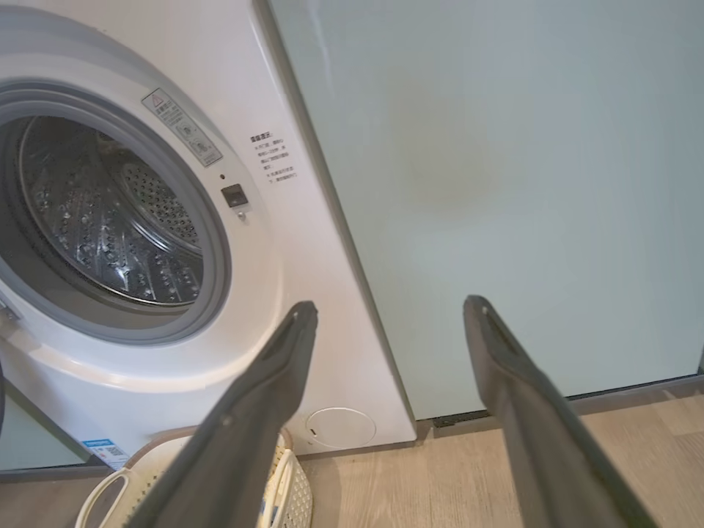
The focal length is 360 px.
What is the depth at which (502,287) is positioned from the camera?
1.294 ft

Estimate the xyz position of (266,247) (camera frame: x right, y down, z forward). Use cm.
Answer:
(-9.5, -1.8, 41.6)

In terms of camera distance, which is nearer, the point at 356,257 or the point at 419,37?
the point at 419,37

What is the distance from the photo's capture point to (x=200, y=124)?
13.78 inches

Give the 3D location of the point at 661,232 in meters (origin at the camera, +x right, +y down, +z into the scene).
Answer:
(0.326, -0.034, 0.340)

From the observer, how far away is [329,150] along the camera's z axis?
332 millimetres

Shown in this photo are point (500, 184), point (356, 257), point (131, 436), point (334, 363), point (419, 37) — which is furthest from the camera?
point (131, 436)

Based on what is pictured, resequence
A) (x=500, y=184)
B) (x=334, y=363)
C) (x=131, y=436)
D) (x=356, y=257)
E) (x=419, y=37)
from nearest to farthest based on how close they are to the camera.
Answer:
(x=419, y=37) → (x=500, y=184) → (x=356, y=257) → (x=334, y=363) → (x=131, y=436)

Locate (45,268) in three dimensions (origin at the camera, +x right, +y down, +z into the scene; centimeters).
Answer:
(-41.4, 0.6, 51.5)

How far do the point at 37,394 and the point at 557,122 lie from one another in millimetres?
807

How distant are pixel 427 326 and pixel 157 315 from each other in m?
0.373

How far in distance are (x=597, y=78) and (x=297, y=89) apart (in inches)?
9.99

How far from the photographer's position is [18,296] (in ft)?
1.654

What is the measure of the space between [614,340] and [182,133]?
1.803 ft

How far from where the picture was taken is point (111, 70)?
33.2cm

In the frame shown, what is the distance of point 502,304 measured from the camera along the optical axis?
0.407 meters

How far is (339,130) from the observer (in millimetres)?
322

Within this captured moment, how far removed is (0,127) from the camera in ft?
1.261

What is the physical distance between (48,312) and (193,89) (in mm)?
395

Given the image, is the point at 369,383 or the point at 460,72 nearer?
the point at 460,72

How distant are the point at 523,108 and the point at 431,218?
0.129m

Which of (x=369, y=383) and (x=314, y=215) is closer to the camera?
(x=314, y=215)

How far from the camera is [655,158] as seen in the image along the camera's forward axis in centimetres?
30.3
